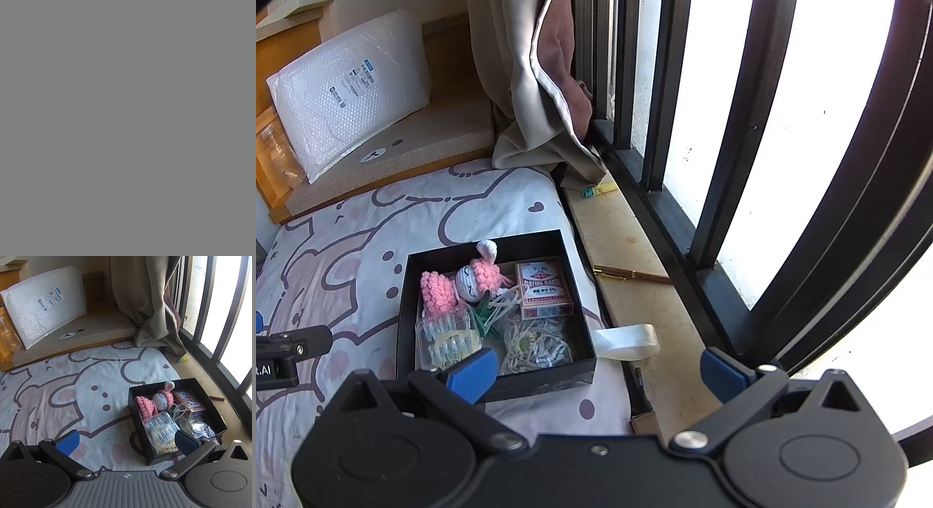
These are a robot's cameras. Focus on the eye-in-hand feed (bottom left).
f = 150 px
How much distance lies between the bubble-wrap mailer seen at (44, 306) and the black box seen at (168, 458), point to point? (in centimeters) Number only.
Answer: 72.2
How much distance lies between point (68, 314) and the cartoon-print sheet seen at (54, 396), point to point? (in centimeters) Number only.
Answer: 44.6
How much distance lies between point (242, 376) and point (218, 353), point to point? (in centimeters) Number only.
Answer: 11.0
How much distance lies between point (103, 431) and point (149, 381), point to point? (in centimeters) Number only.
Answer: 21.0
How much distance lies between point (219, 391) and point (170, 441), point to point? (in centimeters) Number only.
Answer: 35.5
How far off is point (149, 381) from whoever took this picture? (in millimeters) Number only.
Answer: 445
